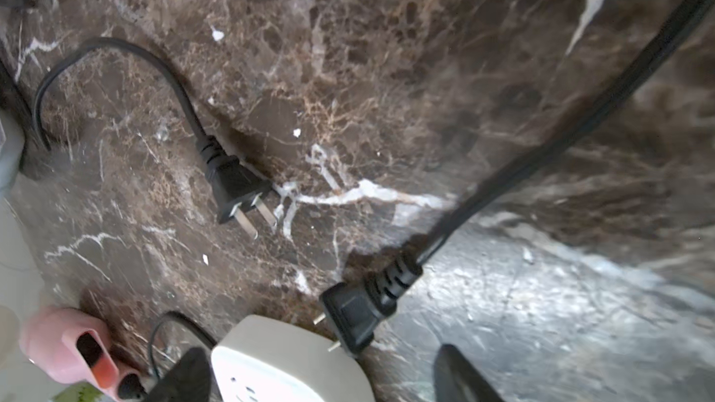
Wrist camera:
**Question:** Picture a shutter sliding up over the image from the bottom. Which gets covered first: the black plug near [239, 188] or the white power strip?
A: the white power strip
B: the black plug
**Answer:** A

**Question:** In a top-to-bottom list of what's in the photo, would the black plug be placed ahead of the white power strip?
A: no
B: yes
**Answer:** B

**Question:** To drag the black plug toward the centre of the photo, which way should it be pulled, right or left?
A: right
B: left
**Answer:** A

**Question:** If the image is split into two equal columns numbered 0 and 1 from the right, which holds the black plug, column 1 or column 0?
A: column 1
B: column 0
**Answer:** A

